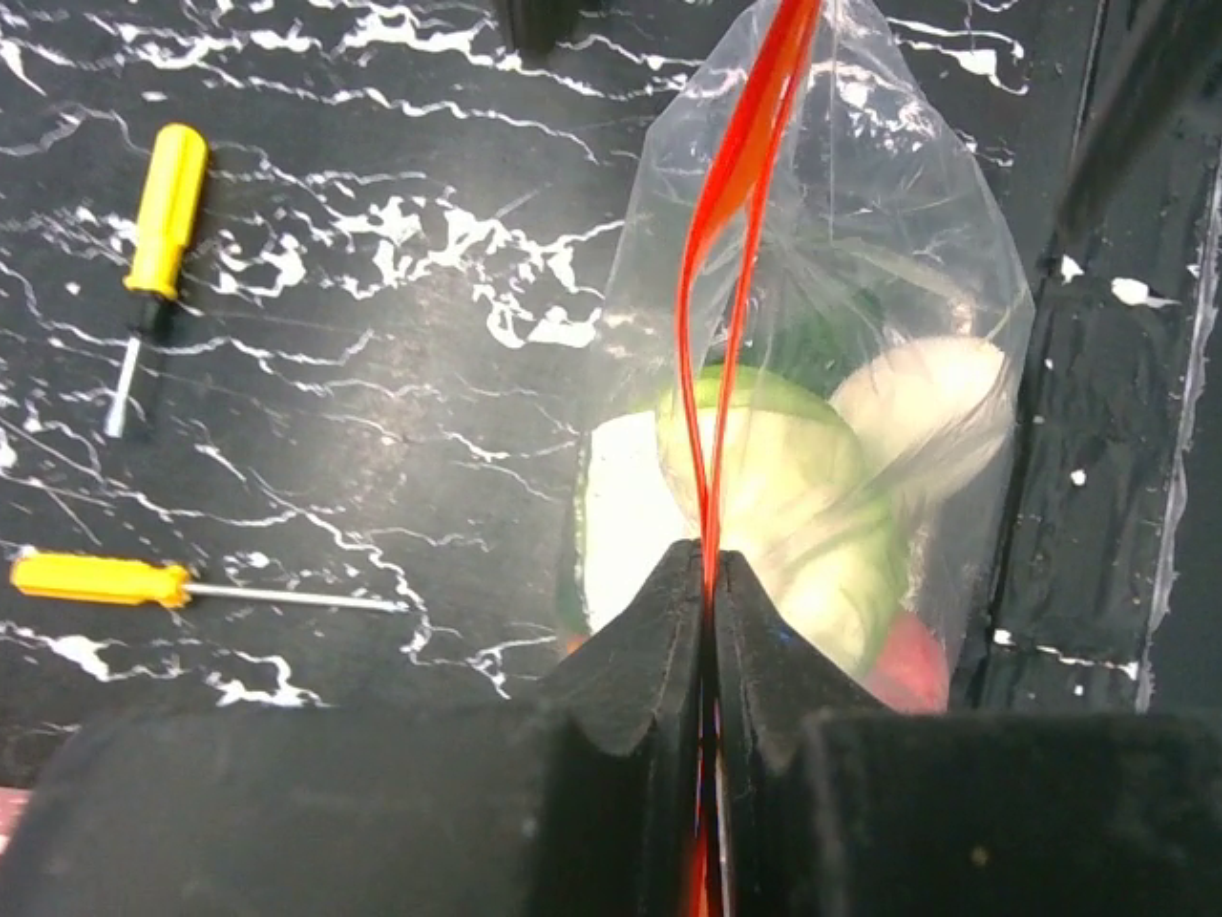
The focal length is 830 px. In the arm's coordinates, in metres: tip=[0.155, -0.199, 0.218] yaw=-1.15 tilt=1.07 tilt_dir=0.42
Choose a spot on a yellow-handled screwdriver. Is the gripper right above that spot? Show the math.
Yellow-handled screwdriver: at (79, 577)
Where the gripper would land: (715, 602)
Error right in the image ≈ -0.267 m
Error up in the image ≈ 0.009 m
Image right, in the arm's axes = (cos(yaw), sin(yaw)) = (cos(-1.15), sin(-1.15)) = (0.408, -0.913)
Image up, in the arm's axes = (-sin(yaw), cos(yaw)) = (0.913, 0.408)
Move = error right * image right + error up * image up = -0.267 * (0.408, -0.913) + 0.009 * (0.913, 0.408) = (-0.101, 0.247) m
New position = tip + move = (0.155, -0.199) + (-0.101, 0.247) = (0.054, 0.048) m
Distance to move = sqrt((-0.101)^2 + 0.247^2) = 0.267 m
Lined up (within 0.02 m)? 0.267 >= 0.02, so no
